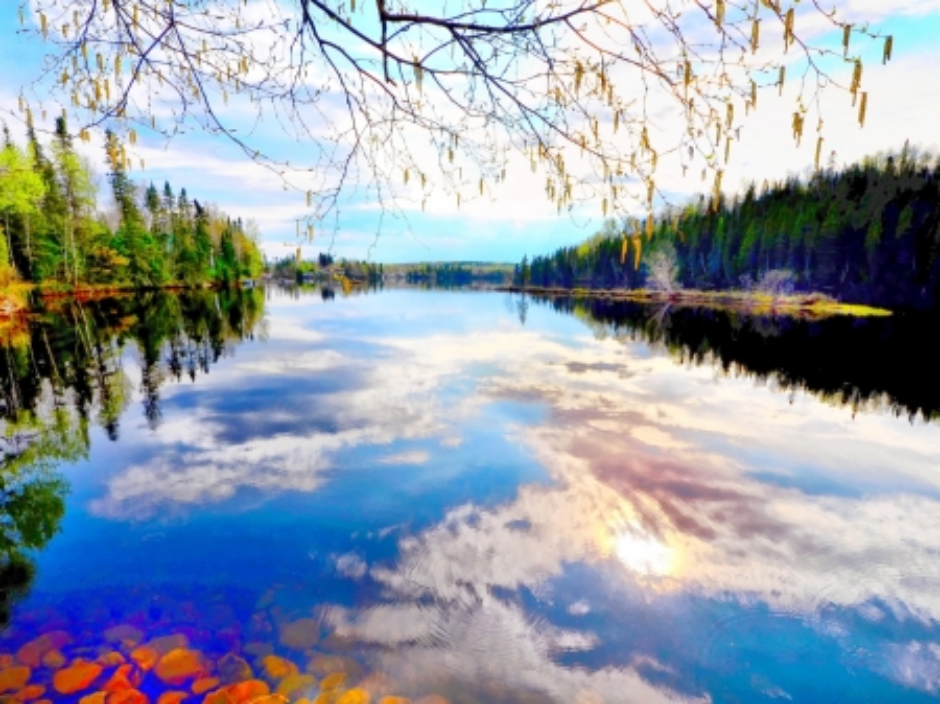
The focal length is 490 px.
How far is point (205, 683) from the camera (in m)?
5.840
